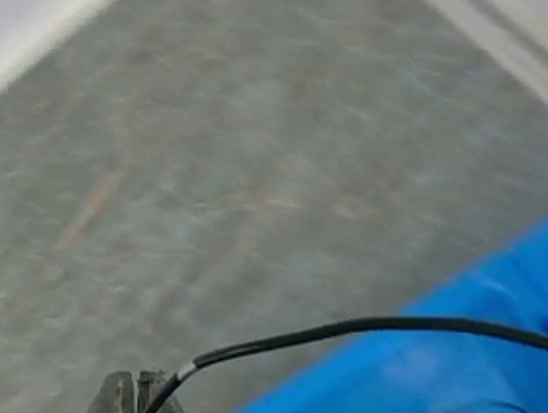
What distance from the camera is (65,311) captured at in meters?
0.498

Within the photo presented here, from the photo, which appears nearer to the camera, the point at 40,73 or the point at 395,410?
the point at 395,410

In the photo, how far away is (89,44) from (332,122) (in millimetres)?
218

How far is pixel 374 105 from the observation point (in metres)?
0.502

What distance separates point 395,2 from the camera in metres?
0.533

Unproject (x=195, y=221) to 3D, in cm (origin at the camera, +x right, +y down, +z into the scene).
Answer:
(-5.1, 1.0, 50.1)

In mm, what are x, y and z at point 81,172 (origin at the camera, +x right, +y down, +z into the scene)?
(-139, -25, 548)

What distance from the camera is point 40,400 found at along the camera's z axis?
1.551ft

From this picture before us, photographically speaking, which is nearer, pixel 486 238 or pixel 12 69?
pixel 486 238

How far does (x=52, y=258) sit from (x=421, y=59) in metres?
0.273

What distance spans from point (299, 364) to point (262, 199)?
11.2cm

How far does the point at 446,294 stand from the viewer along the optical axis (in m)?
0.316

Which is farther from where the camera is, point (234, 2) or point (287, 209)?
point (234, 2)

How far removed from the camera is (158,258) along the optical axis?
0.495 metres

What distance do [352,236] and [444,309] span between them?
0.153 metres

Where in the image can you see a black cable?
[444, 325]

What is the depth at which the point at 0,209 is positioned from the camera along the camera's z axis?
555 mm

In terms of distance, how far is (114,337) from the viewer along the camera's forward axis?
478 millimetres
